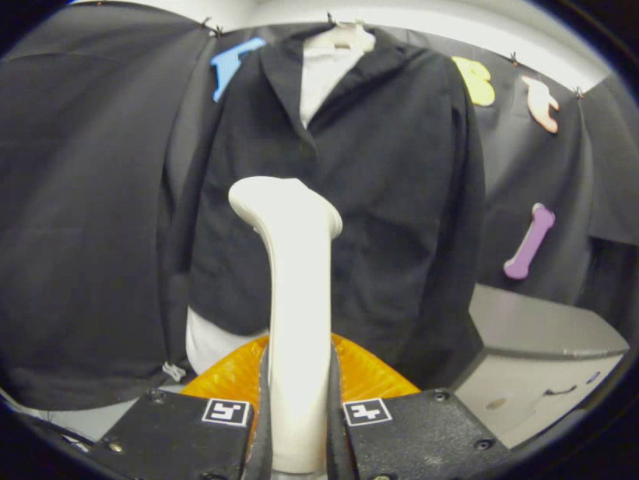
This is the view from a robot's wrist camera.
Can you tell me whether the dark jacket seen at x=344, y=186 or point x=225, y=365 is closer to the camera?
That's point x=225, y=365.
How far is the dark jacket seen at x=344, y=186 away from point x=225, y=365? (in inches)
Around 10.3 in.
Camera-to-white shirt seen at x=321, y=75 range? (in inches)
Roughly 12.1 in.
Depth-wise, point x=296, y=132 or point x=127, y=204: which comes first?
Point x=296, y=132 is in front.
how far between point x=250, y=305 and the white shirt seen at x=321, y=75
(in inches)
~16.1 in
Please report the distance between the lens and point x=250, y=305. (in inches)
12.9 in from the camera.
